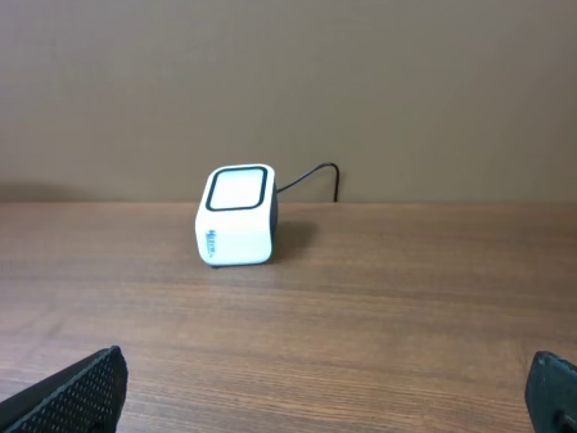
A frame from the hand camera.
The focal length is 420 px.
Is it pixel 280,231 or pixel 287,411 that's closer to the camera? Pixel 287,411 is in front.
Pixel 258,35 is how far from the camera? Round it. Around 56 centimetres.
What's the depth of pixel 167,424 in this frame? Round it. It's 31 centimetres away.
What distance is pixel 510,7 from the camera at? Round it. It's about 46 centimetres away.
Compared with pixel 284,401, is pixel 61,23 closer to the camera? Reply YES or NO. NO
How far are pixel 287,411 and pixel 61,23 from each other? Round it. Looks like 63 centimetres.
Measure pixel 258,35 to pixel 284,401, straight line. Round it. They're about 46 centimetres apart.
